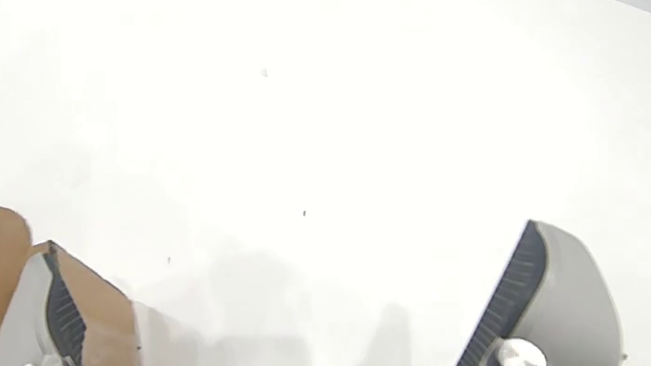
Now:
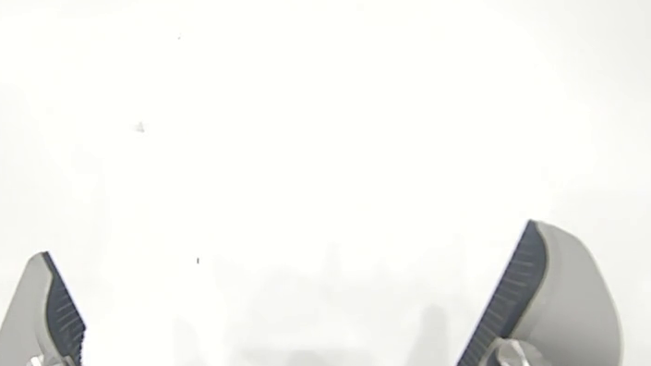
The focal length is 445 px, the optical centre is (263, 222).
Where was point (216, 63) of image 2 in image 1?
[347, 30]
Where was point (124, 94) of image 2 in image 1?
[250, 34]
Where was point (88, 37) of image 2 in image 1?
out of view
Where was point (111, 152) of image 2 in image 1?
[230, 87]
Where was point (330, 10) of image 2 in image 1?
[465, 12]
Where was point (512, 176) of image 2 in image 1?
[609, 214]
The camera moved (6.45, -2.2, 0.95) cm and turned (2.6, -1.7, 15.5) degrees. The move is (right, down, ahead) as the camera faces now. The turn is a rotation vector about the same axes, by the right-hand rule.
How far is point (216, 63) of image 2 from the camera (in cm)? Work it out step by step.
In image 1: (347, 30)
Lens distortion: small
Corrected for the turn = (347, 30) rotated by (-2.6, 1.7, -15.5) degrees = (308, 36)
Parallax in x = 308 - 216 = 92 px
Pixels from centre = 308 - 263 = 45 px
Depth = (focal length · move right - pixels from centre · move ahead) / parallax = (445 · 6.45 - 45 · 0.95) / 92 = (2870.25 - 42.75) / 92 = 2827.5 / 92 = 30.7 cm
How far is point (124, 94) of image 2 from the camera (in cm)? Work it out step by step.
In image 1: (250, 34)
Lens distortion: small
Corrected for the turn = (250, 34) rotated by (-2.6, 1.7, -15.5) degrees = (217, 66)
Parallax in x = 217 - 124 = 93 px
Pixels from centre = 217 - 263 = -46 px
Depth = (focal length · move right - pixels from centre · move ahead) / parallax = (445 · 6.45 - (-46) · 0.95) / 93 = (2870.25 - (-43.7)) / 93 = 2913.95 / 93 = 31.3 cm
